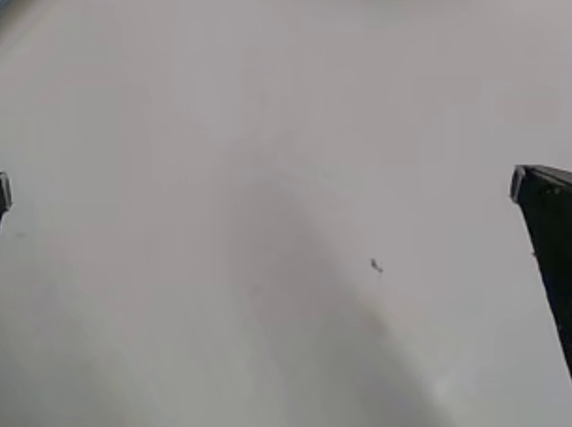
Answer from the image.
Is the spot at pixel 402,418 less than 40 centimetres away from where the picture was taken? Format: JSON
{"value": true}
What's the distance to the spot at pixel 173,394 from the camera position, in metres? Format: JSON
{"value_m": 0.159}
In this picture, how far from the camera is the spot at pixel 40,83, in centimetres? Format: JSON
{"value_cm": 20.1}
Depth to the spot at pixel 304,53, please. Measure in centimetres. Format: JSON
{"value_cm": 21.1}
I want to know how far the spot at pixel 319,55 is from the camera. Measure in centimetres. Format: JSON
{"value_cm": 21.1}
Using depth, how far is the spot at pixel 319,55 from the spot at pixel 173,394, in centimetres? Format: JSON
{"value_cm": 10.3}
